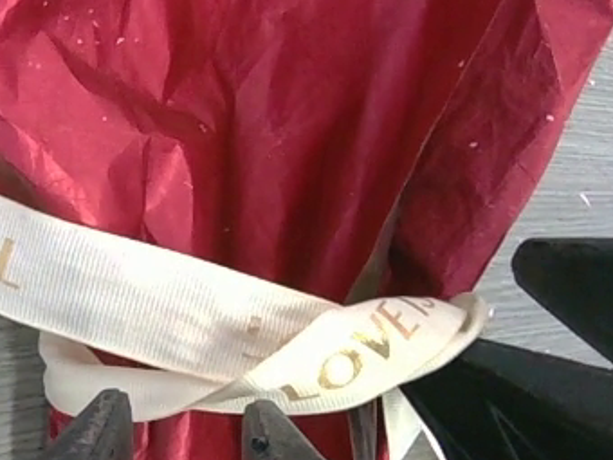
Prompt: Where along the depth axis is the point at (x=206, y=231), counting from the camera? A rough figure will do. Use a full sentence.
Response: The point at (x=206, y=231) lies at roughly 18cm from the camera.

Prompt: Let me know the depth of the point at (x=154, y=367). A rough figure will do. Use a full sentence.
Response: Looking through the camera, the point at (x=154, y=367) is about 16cm away.

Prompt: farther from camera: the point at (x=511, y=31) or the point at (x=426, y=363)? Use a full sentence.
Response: Of the pair the point at (x=511, y=31) and the point at (x=426, y=363), the one farther out is the point at (x=511, y=31).

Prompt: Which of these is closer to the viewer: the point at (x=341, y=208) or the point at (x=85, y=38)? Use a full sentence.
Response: Of the point at (x=341, y=208) and the point at (x=85, y=38), the camera is closer to the point at (x=85, y=38).

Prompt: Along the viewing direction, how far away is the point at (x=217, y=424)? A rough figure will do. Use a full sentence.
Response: From the lens, the point at (x=217, y=424) is about 18cm away.

